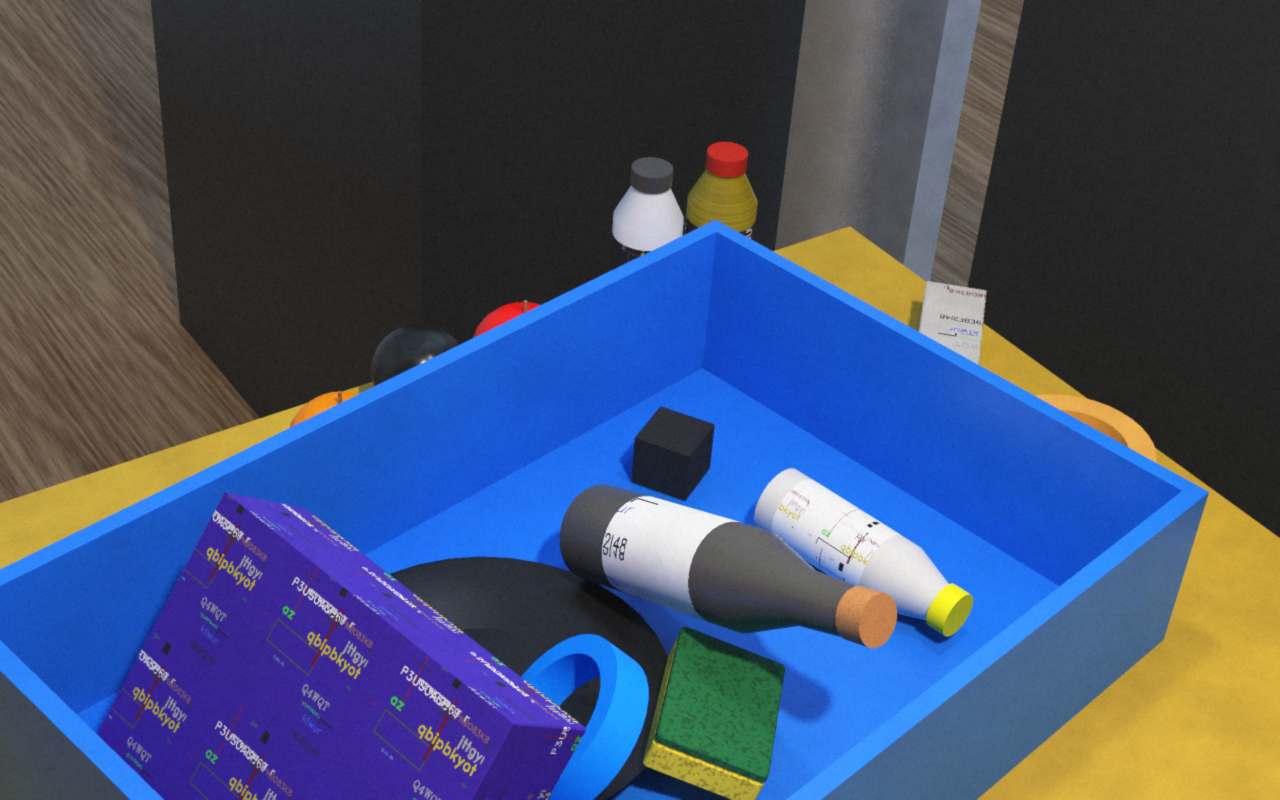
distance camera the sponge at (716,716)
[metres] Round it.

1.1m

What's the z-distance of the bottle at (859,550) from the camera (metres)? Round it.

1.2m

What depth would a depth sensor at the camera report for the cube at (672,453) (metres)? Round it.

1.3m

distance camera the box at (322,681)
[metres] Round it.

0.9m

